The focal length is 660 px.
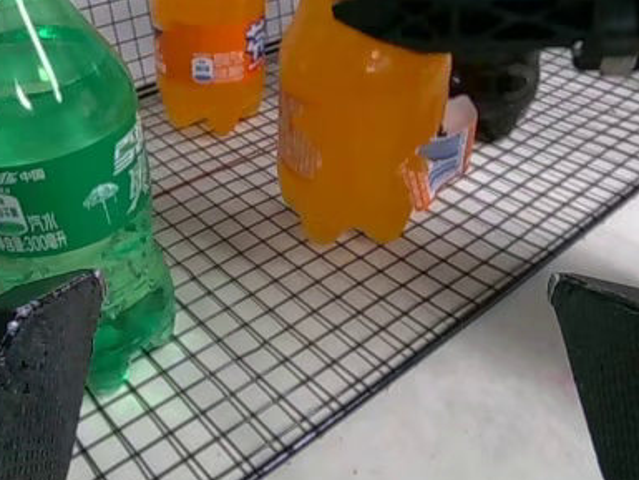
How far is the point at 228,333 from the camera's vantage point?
25.4cm

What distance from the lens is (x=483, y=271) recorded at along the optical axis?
0.28m

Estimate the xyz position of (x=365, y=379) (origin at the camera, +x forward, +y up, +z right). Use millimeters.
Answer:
(238, -50, 16)

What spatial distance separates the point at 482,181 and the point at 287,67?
132 mm

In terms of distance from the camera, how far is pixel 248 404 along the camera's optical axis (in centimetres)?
22.8

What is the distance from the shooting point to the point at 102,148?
180 millimetres

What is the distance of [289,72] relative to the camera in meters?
0.25

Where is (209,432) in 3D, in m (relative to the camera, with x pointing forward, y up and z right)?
(0.218, -0.065, -0.037)

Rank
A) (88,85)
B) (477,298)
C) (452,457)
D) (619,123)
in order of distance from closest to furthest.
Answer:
(88,85), (452,457), (477,298), (619,123)

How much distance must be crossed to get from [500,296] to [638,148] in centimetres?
15.3

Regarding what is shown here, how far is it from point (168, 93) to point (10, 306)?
0.30 metres

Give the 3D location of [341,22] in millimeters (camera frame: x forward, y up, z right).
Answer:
(215, 71, 7)

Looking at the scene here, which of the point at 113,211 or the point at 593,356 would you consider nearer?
the point at 593,356

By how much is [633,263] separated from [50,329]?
0.27 m

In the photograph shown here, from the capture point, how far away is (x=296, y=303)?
0.27m

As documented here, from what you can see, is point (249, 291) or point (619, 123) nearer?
point (249, 291)

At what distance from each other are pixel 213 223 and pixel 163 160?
0.214ft

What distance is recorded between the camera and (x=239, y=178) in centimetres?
34.0

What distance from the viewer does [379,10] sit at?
19.9 cm

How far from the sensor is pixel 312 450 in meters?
0.21

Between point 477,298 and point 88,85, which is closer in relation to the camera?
point 88,85

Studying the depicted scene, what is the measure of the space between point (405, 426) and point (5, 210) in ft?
0.47

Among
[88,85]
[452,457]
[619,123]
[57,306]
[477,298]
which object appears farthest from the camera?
[619,123]
